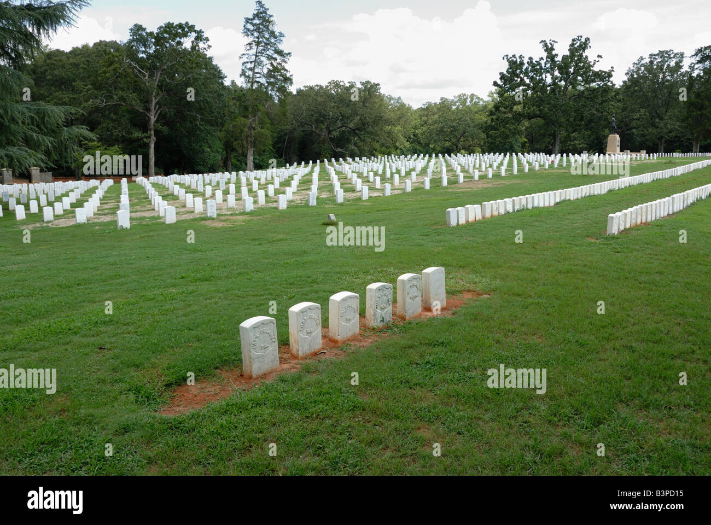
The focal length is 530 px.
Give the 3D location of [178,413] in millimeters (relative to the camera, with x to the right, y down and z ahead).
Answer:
(-1594, 1362, 4750)

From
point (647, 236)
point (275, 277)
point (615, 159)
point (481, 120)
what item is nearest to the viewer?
point (275, 277)

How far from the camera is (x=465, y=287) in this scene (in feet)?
27.9

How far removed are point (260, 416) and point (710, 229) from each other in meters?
12.7

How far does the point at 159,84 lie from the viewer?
149ft

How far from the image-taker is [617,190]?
70.5 feet

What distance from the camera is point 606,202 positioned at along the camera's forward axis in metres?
17.6

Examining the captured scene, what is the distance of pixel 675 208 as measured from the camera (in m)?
15.9

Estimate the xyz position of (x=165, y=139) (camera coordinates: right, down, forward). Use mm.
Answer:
(-17560, -11395, 48719)

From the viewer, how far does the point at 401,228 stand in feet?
47.6

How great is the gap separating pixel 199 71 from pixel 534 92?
31.5m

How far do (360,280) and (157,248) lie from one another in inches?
253

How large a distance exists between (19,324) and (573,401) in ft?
22.7

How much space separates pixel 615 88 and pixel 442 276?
6104 cm

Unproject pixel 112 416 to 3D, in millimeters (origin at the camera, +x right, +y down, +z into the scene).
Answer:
(-2090, 1326, 4543)

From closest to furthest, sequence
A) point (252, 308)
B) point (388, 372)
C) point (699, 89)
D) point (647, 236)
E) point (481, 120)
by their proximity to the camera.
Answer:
point (388, 372) → point (252, 308) → point (647, 236) → point (699, 89) → point (481, 120)

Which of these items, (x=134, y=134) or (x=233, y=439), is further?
(x=134, y=134)

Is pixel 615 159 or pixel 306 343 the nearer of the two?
pixel 306 343

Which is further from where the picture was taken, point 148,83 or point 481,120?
point 481,120

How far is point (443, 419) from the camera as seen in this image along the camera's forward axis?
4.46 meters

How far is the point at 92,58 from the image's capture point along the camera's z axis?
46.2 metres

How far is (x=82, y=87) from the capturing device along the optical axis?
4238cm

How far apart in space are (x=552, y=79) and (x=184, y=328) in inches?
2099
